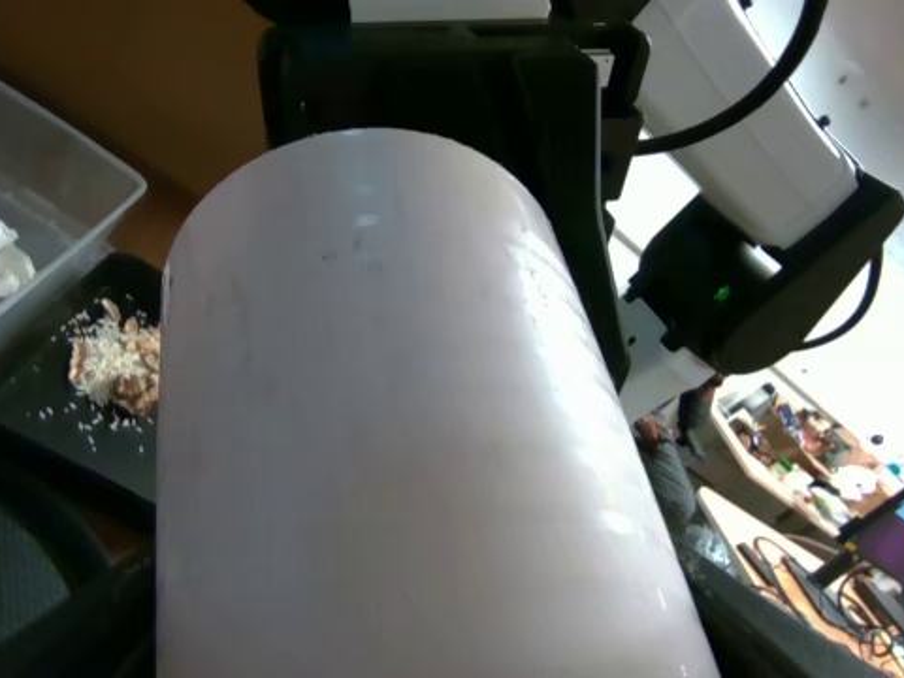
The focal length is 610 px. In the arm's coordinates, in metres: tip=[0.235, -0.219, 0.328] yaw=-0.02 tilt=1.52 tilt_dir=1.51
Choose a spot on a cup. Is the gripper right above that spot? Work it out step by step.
Cup: at (413, 415)
Where the gripper would land: (407, 556)
Offset right in the image: about -0.022 m
Offset up in the image: about -0.012 m (measured in the arm's xy plane; from this camera angle, the point appears above the landing spot)
Image right, in the arm's axes = (cos(yaw), sin(yaw)) = (cos(-0.02), sin(-0.02)) = (1.000, -0.020)
Image up, in the arm's axes = (-sin(yaw), cos(yaw)) = (0.020, 1.000)
Move = offset right * image right + offset up * image up = -0.022 * (1.000, -0.020) + (-0.012) * (0.020, 1.000) = (-0.022, -0.012) m
New position = tip + move = (0.235, -0.219) + (-0.022, -0.012) = (0.213, -0.231) m
Distance to move = sqrt((-0.022)^2 + (-0.012)^2) = 0.025 m
Lined up (within 0.02 m)? 0.025 >= 0.02, so no
